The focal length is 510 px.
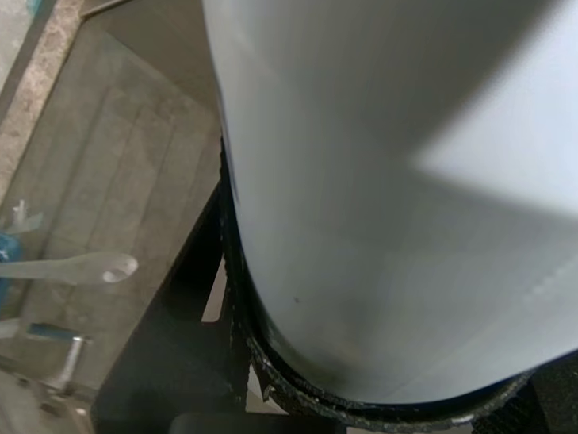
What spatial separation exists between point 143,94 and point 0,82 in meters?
0.248

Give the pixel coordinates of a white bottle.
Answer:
(432, 155)

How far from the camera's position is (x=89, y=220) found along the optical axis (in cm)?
84.3

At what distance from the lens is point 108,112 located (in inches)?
34.93

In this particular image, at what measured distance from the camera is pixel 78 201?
2.726 feet

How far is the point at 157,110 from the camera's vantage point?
97.6cm

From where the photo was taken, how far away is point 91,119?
85.9cm

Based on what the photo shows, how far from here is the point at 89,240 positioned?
838mm

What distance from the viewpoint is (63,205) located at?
810mm

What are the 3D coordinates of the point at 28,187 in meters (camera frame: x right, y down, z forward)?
(-0.385, -0.044, 0.762)

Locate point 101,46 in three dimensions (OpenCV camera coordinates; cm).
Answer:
(-33.2, -30.2, 90.1)

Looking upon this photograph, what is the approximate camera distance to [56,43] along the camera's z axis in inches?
31.93
